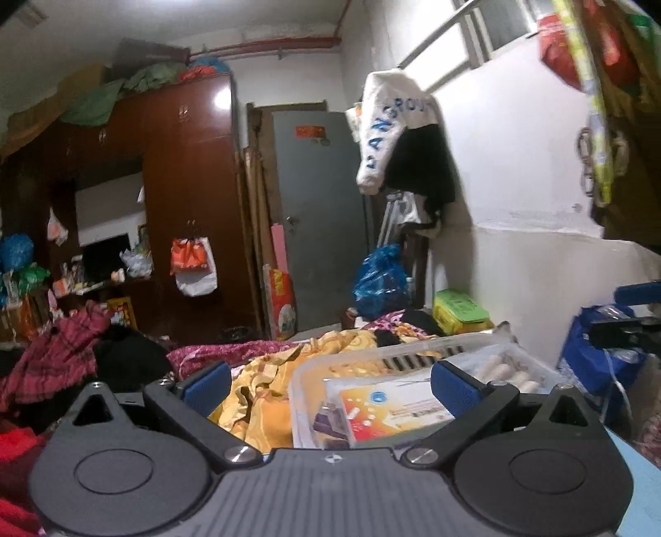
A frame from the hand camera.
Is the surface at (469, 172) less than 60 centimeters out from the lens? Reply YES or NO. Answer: NO
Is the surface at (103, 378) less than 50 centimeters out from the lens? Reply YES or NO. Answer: NO
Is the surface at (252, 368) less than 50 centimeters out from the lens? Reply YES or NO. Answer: NO
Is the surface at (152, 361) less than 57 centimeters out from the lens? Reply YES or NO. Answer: NO
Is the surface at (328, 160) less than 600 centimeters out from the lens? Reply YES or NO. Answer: YES
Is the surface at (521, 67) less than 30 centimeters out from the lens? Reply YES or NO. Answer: NO
